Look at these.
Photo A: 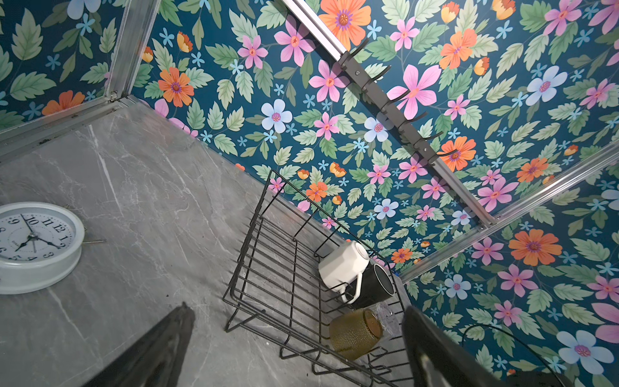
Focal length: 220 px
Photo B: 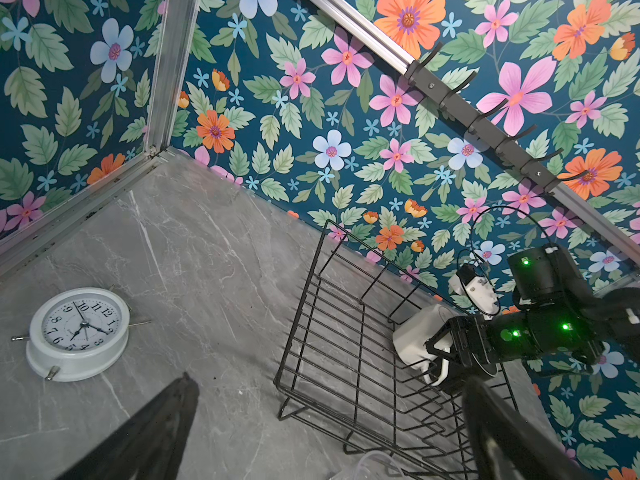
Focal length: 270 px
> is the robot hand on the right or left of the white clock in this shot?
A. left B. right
B
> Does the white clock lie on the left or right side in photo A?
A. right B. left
B
